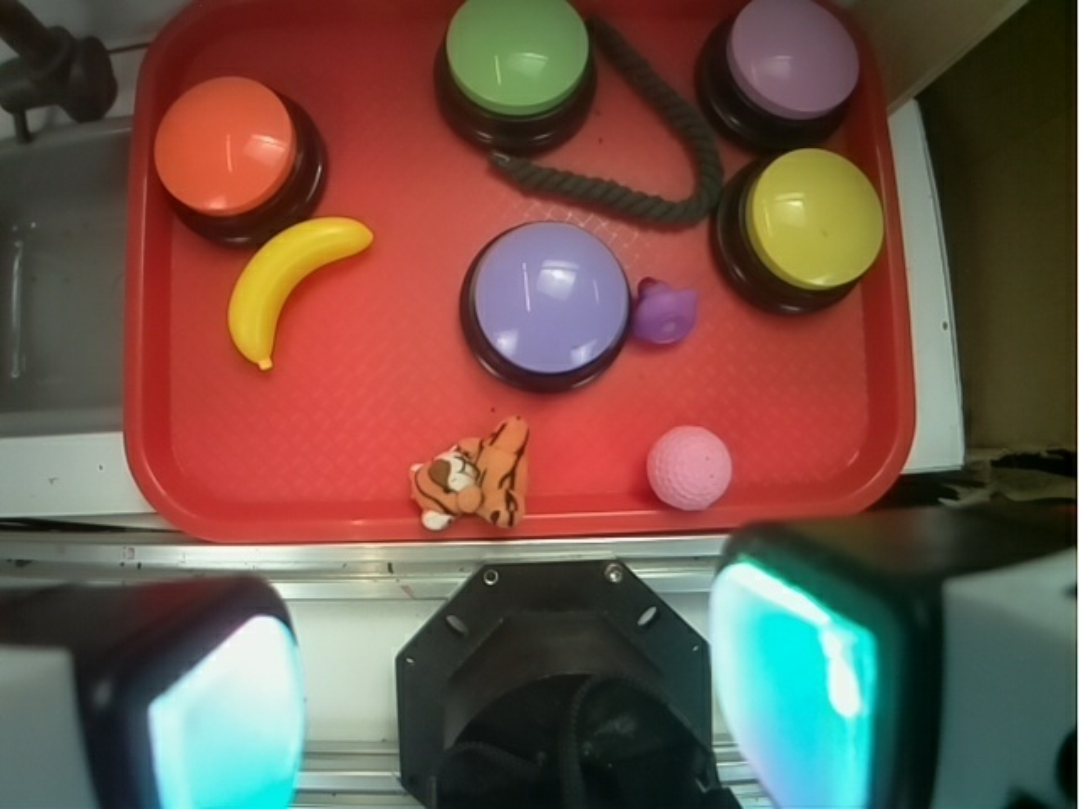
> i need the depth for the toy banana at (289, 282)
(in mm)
287 millimetres
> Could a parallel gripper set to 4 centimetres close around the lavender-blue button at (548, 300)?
no
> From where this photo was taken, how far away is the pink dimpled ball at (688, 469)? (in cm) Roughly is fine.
27 centimetres
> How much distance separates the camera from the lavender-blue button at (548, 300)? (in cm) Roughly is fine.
27 centimetres
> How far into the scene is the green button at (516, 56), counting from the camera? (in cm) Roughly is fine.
27 centimetres
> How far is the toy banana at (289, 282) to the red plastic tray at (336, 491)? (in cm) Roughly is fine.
11 centimetres
